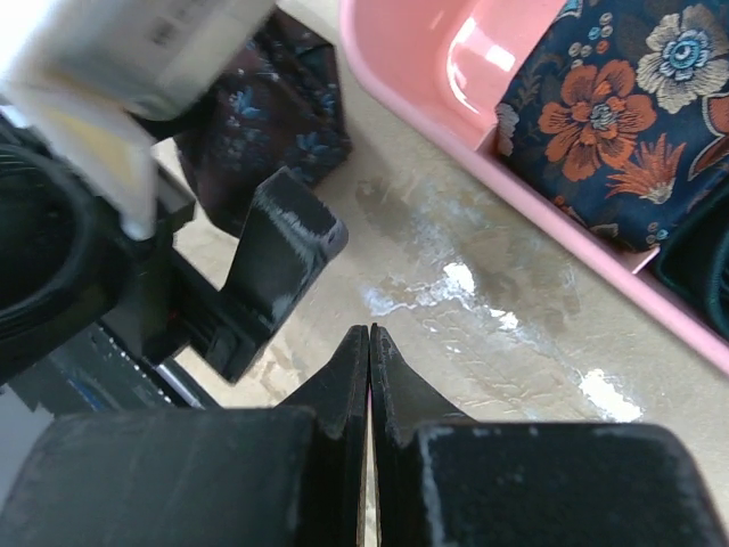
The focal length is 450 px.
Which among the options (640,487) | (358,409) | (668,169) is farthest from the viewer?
(668,169)

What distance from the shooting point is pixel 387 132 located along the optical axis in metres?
0.23

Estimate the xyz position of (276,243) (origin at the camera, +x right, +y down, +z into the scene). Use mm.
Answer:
(-22, -8, 102)

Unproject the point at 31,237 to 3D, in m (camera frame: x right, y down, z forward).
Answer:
(-0.074, -0.009, 0.095)

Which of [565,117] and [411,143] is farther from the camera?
[411,143]

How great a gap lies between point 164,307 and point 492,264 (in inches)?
5.96

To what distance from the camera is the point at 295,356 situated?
0.910 feet

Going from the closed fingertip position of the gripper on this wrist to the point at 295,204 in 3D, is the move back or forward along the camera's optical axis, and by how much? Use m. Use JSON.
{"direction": "back", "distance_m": 0.053}

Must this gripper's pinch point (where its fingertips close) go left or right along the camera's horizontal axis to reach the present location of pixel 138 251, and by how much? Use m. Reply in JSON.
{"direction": "left", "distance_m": 0.050}

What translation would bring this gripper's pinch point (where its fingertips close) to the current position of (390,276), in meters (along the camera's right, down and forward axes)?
(0.010, -0.020, 0.093)

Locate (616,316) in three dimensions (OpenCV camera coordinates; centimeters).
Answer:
(11.2, 1.6, 20.5)

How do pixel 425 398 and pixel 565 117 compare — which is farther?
pixel 565 117

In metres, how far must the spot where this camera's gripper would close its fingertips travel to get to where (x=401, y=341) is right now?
0.10

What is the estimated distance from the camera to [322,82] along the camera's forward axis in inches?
8.30

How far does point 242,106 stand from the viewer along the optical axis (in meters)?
0.18

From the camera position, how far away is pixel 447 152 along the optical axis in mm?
137

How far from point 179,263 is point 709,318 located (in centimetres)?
15.6

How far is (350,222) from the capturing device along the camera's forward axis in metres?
0.24

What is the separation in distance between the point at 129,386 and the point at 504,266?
0.951 feet

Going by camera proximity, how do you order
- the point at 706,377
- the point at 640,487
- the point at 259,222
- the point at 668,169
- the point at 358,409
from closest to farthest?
the point at 640,487 → the point at 358,409 → the point at 259,222 → the point at 668,169 → the point at 706,377

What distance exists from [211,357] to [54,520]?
135mm

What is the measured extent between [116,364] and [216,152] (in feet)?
0.74

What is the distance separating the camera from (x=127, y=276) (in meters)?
0.11

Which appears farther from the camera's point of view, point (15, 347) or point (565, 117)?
point (565, 117)

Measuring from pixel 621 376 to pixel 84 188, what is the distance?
8.72 inches

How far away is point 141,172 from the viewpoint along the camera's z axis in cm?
9.3

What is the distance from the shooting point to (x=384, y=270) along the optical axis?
0.24m
